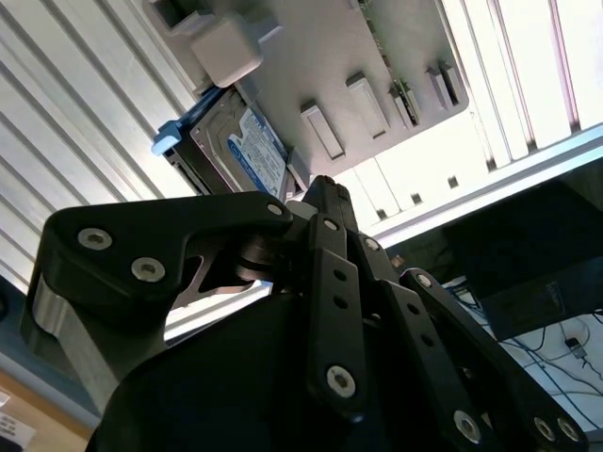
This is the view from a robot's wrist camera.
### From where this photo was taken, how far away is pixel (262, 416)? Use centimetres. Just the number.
6

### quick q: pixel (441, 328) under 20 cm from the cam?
yes

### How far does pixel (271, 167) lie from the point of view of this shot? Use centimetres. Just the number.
30

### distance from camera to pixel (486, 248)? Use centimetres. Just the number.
120

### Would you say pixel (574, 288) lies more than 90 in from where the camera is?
no

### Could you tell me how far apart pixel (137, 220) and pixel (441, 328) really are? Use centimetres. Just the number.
9

